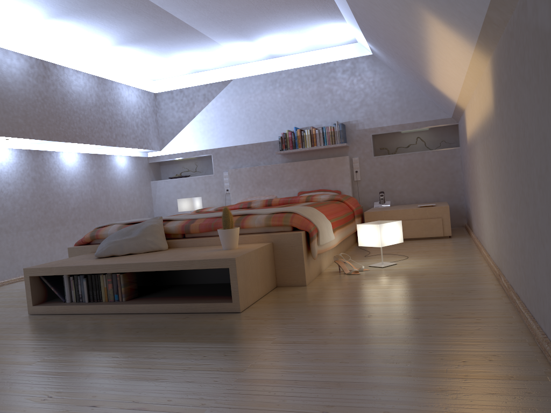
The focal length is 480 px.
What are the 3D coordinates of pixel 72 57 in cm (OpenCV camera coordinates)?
(-225, -165, 530)

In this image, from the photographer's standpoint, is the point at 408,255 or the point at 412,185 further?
the point at 412,185

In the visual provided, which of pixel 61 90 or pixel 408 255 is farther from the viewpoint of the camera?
pixel 61 90

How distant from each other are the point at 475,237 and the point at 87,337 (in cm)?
340

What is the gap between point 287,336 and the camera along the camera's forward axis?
6.98 feet

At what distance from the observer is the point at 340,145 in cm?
585

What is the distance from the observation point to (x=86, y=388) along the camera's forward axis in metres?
1.74

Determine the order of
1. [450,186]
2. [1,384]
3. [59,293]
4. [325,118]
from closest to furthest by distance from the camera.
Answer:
[1,384] → [59,293] → [450,186] → [325,118]

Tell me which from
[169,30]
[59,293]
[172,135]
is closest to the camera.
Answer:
[59,293]

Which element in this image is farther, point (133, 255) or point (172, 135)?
point (172, 135)

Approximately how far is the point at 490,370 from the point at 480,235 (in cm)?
261

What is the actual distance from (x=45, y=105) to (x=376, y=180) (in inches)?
151

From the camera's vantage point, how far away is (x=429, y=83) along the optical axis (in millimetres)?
4638

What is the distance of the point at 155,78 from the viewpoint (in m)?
6.74

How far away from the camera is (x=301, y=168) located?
6.15m

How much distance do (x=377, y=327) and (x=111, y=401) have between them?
1.14 m

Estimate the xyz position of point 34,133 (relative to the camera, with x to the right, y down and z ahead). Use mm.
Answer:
(-2375, -719, 4706)

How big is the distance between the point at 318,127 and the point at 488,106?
348 centimetres

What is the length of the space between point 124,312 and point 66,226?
2.87 m

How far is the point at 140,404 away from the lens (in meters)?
1.56

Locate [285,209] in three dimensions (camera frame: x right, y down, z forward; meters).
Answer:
(0.07, 0.02, 3.41)

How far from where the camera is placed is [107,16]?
14.3 feet

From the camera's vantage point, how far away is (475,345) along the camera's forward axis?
1.79 metres
